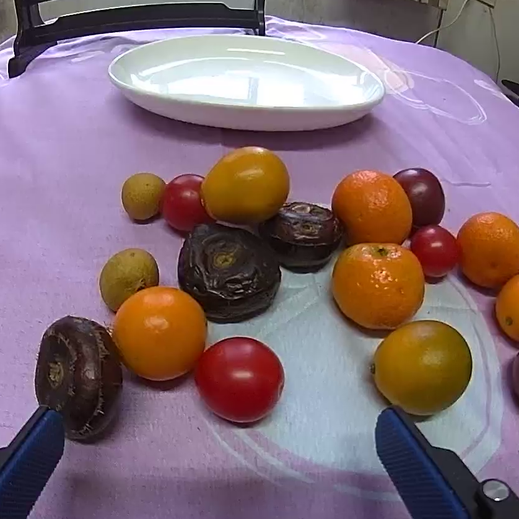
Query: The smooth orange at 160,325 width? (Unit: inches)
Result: 1.3 inches
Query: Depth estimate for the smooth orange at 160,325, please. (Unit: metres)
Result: 0.129 metres
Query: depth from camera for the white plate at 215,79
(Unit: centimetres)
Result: 33.6 centimetres
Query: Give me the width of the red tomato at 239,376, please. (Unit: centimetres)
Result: 3.0 centimetres
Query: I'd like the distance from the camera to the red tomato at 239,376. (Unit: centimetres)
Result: 12.4 centimetres
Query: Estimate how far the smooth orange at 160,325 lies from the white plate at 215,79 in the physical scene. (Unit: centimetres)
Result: 31.3 centimetres
